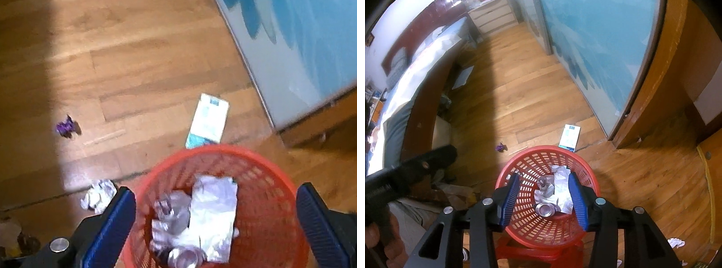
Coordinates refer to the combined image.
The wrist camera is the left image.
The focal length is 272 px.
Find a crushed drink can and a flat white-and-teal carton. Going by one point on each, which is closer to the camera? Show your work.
Crushed drink can: pixel (186, 259), depth: about 44.9 cm
Flat white-and-teal carton: pixel (209, 121), depth: about 65.1 cm
Comparison: 44.9 < 65.1
Closer: crushed drink can
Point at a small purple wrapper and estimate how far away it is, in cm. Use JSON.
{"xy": [67, 127], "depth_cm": 53.1}
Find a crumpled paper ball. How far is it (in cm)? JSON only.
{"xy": [98, 196], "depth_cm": 50.2}
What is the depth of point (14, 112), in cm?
50.9
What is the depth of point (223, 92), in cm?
68.9
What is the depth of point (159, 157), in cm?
59.1
